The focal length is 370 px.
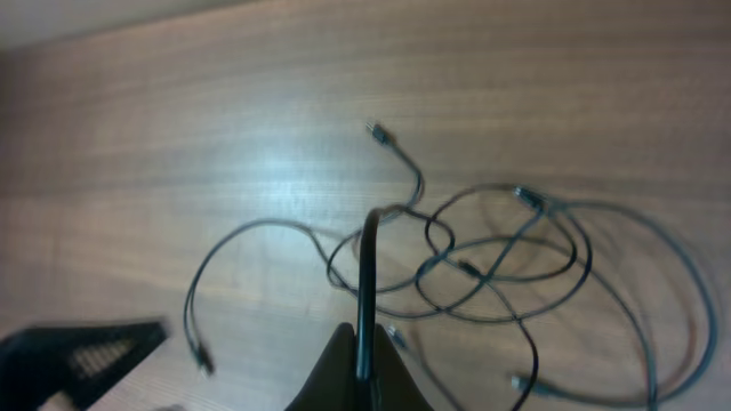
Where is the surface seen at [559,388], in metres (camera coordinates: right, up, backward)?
(0.168, -0.157, -0.313)

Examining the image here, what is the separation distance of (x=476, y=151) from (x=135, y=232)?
46.9 cm

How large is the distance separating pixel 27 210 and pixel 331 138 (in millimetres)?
576

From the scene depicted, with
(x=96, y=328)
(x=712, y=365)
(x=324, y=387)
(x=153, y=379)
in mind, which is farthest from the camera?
(x=153, y=379)

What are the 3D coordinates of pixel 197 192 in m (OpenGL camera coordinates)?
(-0.216, 0.016, -0.484)

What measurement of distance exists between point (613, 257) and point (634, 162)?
0.08 m

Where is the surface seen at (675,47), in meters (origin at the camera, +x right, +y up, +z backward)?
(0.262, 0.131, -0.306)

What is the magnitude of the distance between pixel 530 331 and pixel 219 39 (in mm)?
507

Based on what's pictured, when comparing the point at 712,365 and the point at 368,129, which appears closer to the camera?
the point at 712,365

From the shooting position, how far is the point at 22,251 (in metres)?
0.62

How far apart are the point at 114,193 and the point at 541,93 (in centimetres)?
57.6

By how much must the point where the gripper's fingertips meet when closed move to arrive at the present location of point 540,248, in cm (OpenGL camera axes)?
(16.0, -0.4, -23.4)

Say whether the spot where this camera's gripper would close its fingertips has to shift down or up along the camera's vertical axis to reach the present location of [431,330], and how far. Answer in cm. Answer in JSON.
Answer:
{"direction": "down", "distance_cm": 8.7}

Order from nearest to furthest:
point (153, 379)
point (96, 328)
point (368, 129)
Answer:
1. point (96, 328)
2. point (368, 129)
3. point (153, 379)

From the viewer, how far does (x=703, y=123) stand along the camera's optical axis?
295mm

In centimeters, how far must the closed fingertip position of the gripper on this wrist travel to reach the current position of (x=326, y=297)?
31.6

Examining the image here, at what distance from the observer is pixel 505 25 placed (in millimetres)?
359

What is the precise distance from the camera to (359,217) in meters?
0.40

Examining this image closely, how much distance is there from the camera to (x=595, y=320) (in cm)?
30.8

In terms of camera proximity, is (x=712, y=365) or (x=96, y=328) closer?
(x=96, y=328)

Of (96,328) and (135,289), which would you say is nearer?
(96,328)

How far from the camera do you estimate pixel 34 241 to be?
23.87 inches

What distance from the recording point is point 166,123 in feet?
1.70

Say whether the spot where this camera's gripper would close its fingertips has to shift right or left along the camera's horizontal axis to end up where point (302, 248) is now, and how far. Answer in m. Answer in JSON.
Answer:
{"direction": "left", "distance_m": 0.067}

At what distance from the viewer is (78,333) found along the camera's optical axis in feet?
0.74

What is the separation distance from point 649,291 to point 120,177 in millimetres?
648

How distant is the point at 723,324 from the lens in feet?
0.91
